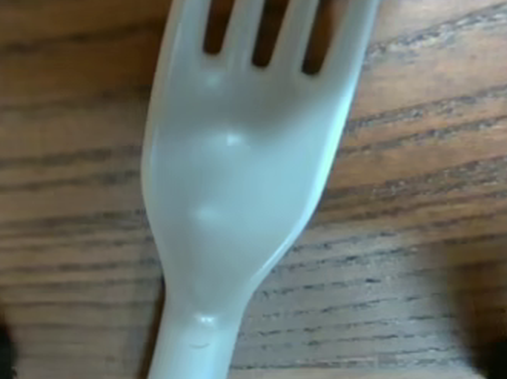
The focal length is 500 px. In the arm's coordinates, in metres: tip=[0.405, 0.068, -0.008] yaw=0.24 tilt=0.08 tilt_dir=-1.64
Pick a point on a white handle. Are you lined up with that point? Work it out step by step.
White handle: pixel (197, 338)
Where the gripper would land: (247, 354)
Error right in the picture ~ -0.009 m
Error up in the picture ~ 0.005 m
Picture right, in the arm's axes = (cos(yaw), sin(yaw)) = (cos(0.24), sin(0.24)) = (0.971, 0.238)
Picture up, in the arm's axes = (-sin(yaw), cos(yaw)) = (-0.238, 0.971)
Move = error right * picture right + error up * picture up = -0.009 * (0.971, 0.238) + 0.005 * (-0.238, 0.971) = (-0.010, 0.003) m
Goal = tip + move = (0.405, 0.068) + (-0.010, 0.003) = (0.395, 0.071) m
Distance to move = sqrt((-0.010)**2 + 0.003**2) = 0.010 m
Lined up (within 0.02 m)? 0.010 < 0.02, so yes
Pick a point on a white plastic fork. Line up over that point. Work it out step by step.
White plastic fork: pixel (245, 120)
Where the gripper would land: (247, 354)
Error right in the picture ~ 0.000 m
Error up in the picture ~ 0.049 m
Picture right, in the arm's axes = (cos(yaw), sin(yaw)) = (cos(0.24), sin(0.24)) = (0.971, 0.238)
Picture up, in the arm's axes = (-sin(yaw), cos(yaw)) = (-0.238, 0.971)
Move = error right * picture right + error up * picture up = 0.000 * (0.971, 0.238) + 0.049 * (-0.238, 0.971) = (-0.012, 0.048) m
Goal = tip + move = (0.405, 0.068) + (-0.012, 0.048) = (0.393, 0.116) m
Distance to move = sqrt((-0.012)**2 + 0.048**2) = 0.049 m
Lined up before the move (within 0.02 m)? 0.049 >= 0.02, so no
